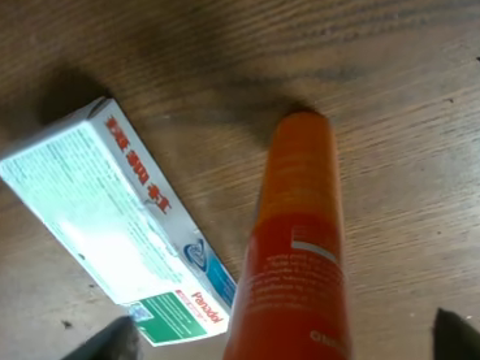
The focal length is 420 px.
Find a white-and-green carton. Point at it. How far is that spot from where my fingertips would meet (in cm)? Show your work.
Where the fingertips would meet: at (268, 339), depth ≈ 9.5 cm
White-and-green carton: at (81, 172), depth ≈ 16.5 cm
Ahead = object depth − fingertip depth = 16.5 − 9.5 = 7.0 cm
Right of the fingertips ≈ -7.4 cm
Down from the fingertips ≈ -4.0 cm
Total distance = √(ahead² + right² + down²) = √(7.0² + (-7.4)² + (-4.0)²) = 10.9 cm
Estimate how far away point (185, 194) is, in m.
0.202
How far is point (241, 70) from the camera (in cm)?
16.9
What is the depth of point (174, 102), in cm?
17.9
